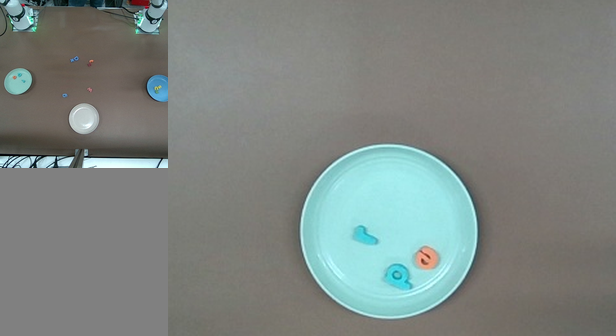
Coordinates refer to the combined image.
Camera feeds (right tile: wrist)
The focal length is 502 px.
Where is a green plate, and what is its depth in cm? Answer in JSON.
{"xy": [337, 266], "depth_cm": 58.4}
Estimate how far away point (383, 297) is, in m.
0.587
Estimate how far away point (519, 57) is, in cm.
55.7
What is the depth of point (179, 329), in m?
0.609
